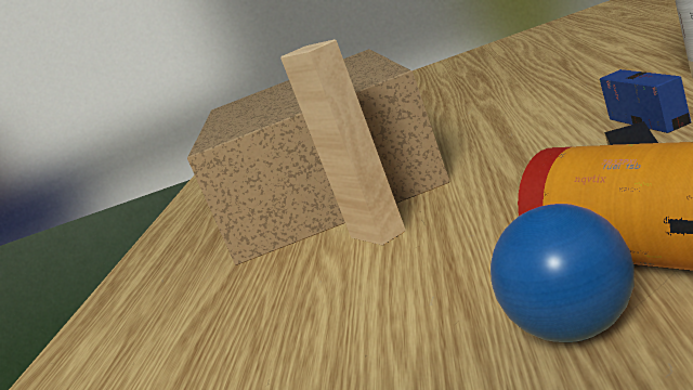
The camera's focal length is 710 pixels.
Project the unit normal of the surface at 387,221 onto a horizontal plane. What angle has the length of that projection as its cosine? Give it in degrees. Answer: About 0°.
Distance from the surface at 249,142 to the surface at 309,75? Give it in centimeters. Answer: About 9 cm.
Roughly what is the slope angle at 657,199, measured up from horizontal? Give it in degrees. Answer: About 58°.
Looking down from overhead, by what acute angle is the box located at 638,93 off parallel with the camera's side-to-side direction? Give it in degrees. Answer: About 78°.
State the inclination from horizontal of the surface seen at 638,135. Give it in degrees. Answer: About 0°.
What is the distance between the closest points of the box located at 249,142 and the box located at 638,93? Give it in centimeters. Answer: About 13 cm.
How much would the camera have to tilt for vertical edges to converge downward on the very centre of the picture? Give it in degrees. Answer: About 73°.
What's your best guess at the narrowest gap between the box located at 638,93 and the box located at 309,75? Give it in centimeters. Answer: About 18 cm.
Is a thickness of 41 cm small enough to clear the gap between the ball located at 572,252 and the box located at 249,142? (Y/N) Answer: N.
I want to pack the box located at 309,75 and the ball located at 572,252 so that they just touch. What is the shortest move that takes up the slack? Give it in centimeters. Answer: About 15 cm.
